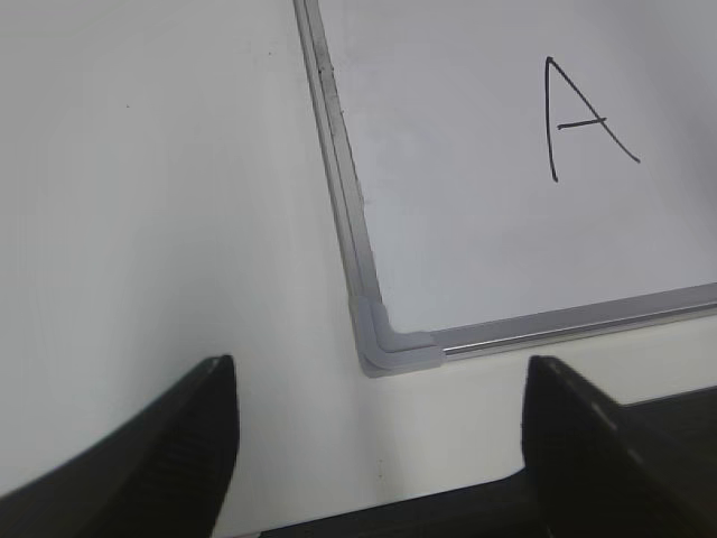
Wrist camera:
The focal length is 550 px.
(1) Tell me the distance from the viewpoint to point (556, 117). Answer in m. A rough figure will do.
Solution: 0.40 meters.
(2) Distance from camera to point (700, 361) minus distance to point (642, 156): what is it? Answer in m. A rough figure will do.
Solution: -0.06 meters.
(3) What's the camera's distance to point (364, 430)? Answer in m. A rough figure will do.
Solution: 0.31 meters.
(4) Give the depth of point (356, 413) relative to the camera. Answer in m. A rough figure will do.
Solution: 0.31 meters.
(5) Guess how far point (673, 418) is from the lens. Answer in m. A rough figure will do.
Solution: 0.31 meters.
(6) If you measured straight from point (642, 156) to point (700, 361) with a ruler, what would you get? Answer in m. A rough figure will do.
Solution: 0.14 meters.
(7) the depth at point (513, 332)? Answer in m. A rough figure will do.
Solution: 0.33 meters.
